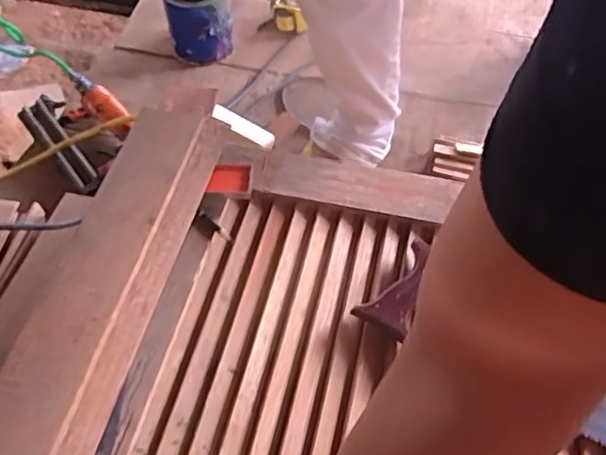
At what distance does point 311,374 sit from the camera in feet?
1.93

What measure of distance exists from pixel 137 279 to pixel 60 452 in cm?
14.9

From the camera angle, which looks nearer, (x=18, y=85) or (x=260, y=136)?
(x=260, y=136)

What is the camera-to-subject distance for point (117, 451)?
0.55 meters

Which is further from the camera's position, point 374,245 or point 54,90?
point 54,90

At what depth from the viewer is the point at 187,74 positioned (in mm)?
1030

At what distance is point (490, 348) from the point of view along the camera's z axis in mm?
218

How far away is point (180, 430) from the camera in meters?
0.57

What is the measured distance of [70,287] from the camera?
57.1cm

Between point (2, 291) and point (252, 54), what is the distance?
0.54m

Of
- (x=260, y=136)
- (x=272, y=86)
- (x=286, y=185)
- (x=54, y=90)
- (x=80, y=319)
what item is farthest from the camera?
(x=54, y=90)

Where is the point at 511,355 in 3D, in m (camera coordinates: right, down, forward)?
(0.072, 0.044, 0.214)

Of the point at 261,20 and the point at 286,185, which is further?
the point at 261,20

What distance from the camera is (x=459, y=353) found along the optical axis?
0.23 meters

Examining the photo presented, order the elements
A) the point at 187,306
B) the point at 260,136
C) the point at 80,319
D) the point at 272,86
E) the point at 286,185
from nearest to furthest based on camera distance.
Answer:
the point at 80,319 < the point at 187,306 < the point at 286,185 < the point at 260,136 < the point at 272,86

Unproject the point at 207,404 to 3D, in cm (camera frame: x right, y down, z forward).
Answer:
(-8.4, 15.6, 57.6)

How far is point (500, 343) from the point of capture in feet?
0.70

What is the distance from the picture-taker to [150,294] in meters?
0.58

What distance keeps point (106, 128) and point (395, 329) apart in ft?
1.82

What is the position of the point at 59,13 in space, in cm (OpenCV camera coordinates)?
(-95.7, -84.5, 243.1)

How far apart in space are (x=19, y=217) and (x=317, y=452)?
0.52 metres

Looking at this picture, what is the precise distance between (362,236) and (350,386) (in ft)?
0.53

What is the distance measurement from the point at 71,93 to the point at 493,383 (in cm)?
232.0
